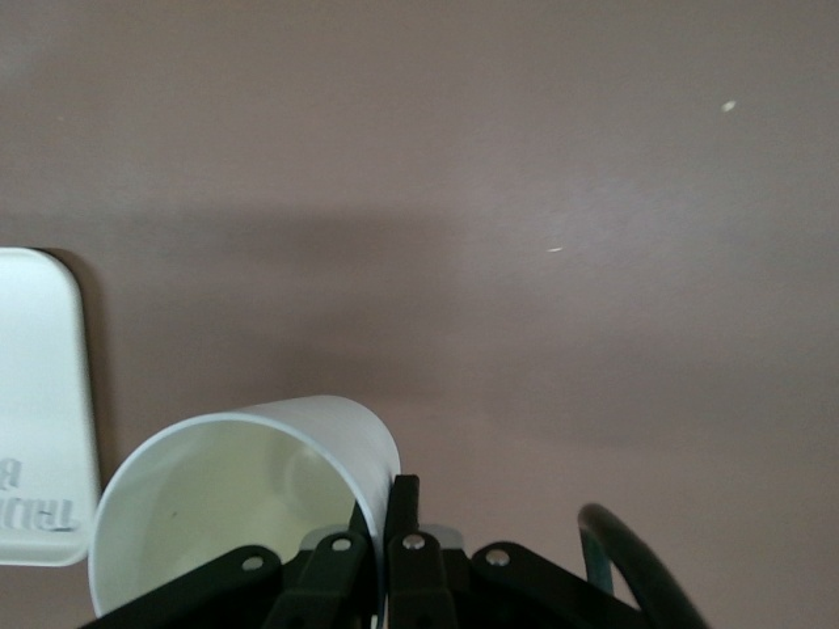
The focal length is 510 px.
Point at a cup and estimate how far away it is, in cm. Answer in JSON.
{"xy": [264, 475], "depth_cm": 20.5}
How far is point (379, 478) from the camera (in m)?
0.149
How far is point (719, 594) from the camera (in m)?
0.336
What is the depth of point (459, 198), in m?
0.309
